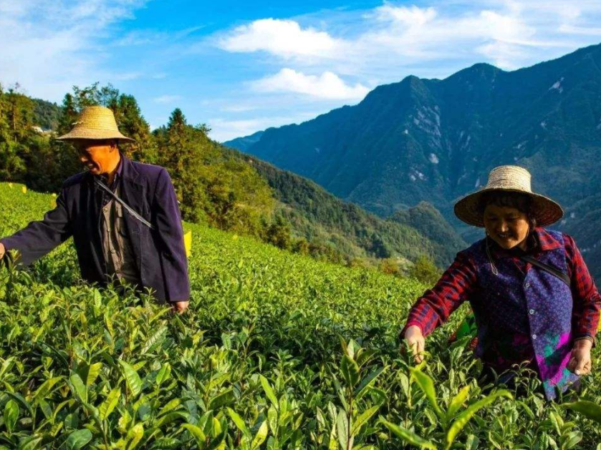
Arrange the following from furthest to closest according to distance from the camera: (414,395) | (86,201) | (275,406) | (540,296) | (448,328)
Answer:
(448,328) > (86,201) > (540,296) > (414,395) > (275,406)

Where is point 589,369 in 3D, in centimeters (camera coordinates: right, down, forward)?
(161, 80, 278)

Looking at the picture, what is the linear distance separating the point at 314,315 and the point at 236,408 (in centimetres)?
210

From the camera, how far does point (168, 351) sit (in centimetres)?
203

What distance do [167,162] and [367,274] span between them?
119 feet

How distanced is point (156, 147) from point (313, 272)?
37939 mm

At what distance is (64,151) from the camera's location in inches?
1892

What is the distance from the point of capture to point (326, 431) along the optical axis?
1.39m

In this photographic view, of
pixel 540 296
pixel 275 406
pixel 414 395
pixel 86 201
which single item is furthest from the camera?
pixel 86 201

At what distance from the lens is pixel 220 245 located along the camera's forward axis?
15192mm

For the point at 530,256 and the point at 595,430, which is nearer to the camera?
the point at 595,430

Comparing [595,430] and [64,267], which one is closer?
[595,430]

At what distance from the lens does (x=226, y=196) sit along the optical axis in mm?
51917

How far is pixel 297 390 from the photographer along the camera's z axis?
2036 mm

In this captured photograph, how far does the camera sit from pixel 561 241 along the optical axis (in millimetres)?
2963

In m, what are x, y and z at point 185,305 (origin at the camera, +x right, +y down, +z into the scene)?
(-0.82, 0.58, 3.48)

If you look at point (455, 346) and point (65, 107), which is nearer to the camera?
point (455, 346)

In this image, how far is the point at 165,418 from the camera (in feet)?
3.94

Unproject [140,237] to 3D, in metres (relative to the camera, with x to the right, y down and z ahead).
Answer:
(-1.21, 0.09, 3.66)

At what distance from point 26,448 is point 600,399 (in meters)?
2.22

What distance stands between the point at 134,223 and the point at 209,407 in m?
2.57

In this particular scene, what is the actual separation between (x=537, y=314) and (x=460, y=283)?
17.2 inches

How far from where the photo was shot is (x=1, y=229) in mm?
6885
